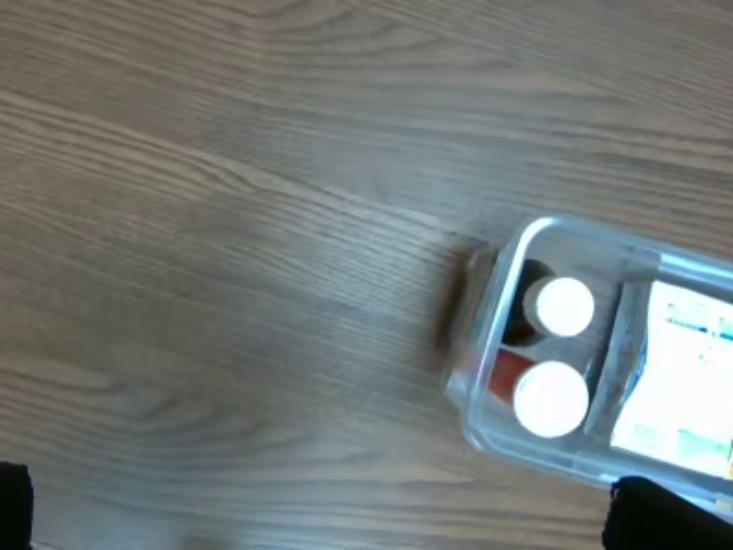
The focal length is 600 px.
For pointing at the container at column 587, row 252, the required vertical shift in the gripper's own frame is down.
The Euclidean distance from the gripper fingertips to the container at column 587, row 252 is 37.9 cm.
